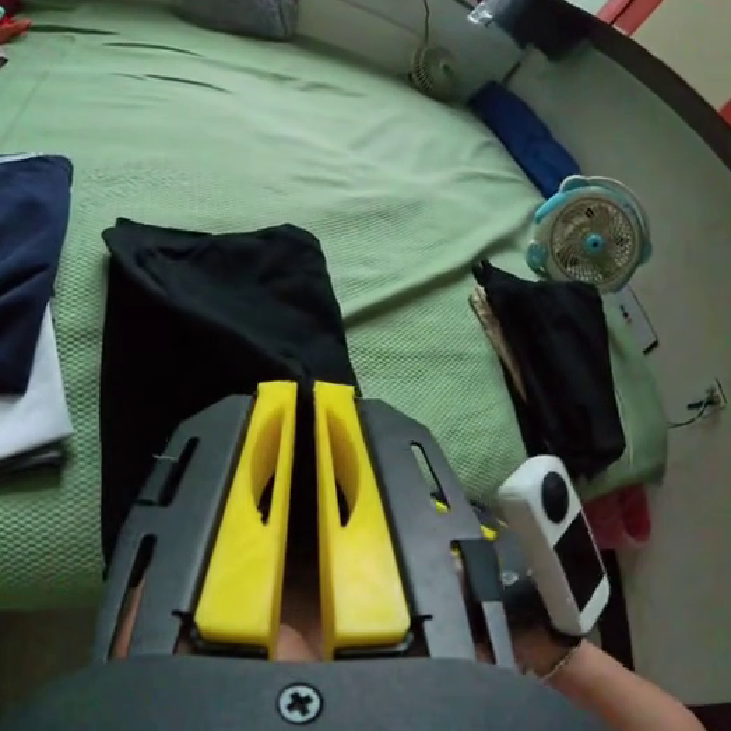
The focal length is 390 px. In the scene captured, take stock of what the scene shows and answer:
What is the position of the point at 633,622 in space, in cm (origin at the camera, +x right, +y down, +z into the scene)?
(121.0, 104.7, 125.0)

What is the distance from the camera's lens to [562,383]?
0.649 m

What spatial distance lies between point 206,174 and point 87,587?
62.9cm

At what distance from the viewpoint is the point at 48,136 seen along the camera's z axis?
47.8 cm

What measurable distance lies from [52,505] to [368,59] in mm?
1905

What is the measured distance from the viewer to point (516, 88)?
1716 millimetres

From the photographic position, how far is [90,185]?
1.521 ft

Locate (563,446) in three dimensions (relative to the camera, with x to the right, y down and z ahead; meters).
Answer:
(0.337, 0.128, 0.613)

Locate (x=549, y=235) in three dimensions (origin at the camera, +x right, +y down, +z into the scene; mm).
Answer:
(511, -361, 1005)

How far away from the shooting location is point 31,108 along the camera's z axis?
19.38 inches

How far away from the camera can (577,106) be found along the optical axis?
1486 mm

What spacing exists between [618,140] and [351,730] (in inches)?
78.94

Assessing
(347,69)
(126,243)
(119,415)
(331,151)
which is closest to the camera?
(119,415)

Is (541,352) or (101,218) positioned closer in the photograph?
(101,218)

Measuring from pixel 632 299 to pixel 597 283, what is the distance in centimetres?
56.3

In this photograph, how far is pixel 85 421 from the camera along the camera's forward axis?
339 mm

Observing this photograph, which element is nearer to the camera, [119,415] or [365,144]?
[119,415]

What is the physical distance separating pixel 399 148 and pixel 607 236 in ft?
2.010

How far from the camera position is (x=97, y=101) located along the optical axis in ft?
1.889

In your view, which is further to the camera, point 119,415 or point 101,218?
point 101,218

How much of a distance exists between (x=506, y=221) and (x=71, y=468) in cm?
113.8

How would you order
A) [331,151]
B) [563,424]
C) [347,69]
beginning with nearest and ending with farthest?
[563,424] → [331,151] → [347,69]

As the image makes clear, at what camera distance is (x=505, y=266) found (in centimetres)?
91.9
